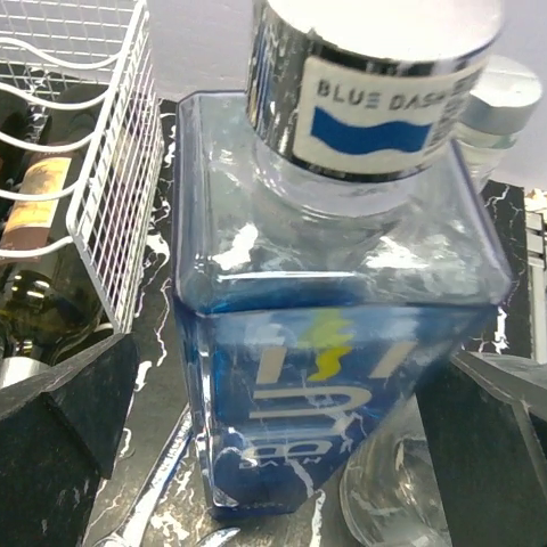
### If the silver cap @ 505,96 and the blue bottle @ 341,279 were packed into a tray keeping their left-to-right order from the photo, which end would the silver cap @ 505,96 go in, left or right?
right

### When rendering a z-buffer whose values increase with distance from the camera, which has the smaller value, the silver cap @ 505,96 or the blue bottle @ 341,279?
the blue bottle

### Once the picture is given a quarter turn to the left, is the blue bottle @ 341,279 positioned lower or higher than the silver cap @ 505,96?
lower

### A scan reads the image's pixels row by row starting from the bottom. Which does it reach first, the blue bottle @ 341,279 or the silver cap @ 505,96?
the blue bottle

